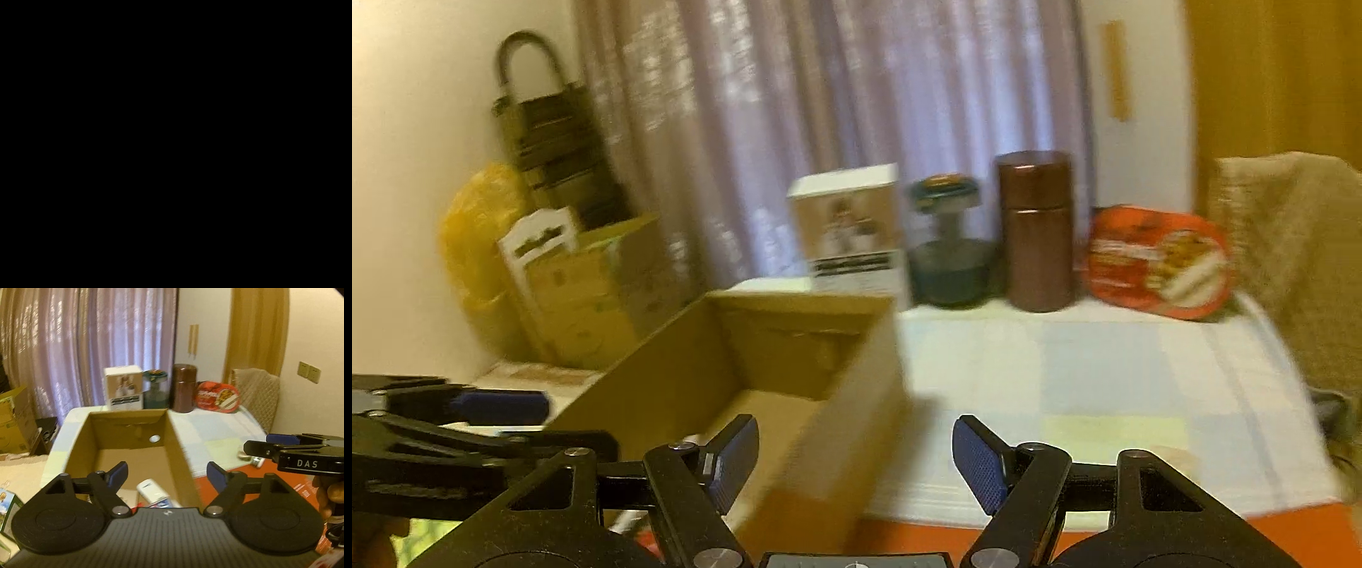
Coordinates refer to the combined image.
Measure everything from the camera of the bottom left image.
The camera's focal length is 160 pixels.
The red food tray @ (x=217, y=397) or the padded chair @ (x=256, y=393), farther from camera? Reply in plain English.
=> The padded chair, it's more distant.
Camera distance of the brown canister @ (x=183, y=388), in centimetres? Reply in plain English.
=> Around 63.7 centimetres.
Hey, which is nearer the camera, the open cardboard box @ (x=176, y=444) or the teal jar @ (x=156, y=389)? Reply in plain English.
=> It looks like the open cardboard box is nearer.
Measure how much further back the spot at pixel (x=217, y=395) is relative to the spot at pixel (x=181, y=487). Give it in centimetres. Reply in plain English.
=> Around 38.2 centimetres deeper.
